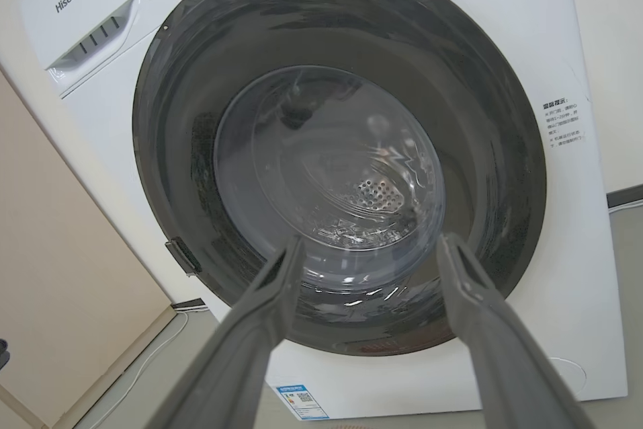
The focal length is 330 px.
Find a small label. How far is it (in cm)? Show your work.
Position in the image: (562, 110)
Endpoints: (556, 100), (568, 144)
Span in the image = √((568 − 556)² + (144 − 100)²) = 46 px
True span ≈ 4.6 cm
Depth = focal length × true span / span in the image = 330 × 4.6 / 46 = 33.0 cm
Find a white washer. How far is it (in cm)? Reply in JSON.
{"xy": [101, 1], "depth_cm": 37.1}
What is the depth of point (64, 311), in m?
1.19
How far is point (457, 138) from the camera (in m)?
0.33
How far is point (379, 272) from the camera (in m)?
0.46
